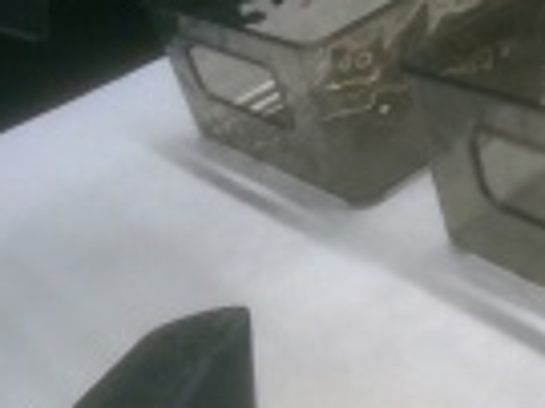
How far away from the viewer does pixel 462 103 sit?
28.0 cm

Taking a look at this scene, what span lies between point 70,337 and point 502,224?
17.9cm

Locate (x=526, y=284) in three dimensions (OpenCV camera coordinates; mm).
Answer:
(91, 28, 305)

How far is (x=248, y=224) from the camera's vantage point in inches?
15.78

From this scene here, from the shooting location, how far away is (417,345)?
0.971 ft

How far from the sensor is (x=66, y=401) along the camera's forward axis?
0.332 m

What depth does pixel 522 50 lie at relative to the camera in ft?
1.101

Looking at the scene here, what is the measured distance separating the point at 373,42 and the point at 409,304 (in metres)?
0.110

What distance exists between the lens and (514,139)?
0.876 feet

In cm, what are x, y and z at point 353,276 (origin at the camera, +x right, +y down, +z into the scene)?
(3.2, 2.8, 34.2)

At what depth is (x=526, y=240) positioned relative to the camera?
29.0 centimetres

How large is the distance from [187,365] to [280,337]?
24.5cm

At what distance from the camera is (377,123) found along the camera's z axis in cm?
37.3

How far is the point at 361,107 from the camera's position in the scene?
0.365m

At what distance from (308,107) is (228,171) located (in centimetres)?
9.0

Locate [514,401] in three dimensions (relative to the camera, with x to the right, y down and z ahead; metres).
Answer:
(0.074, 0.061, 0.259)

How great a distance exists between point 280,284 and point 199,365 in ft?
0.893

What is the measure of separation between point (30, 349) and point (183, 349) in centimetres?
29.9
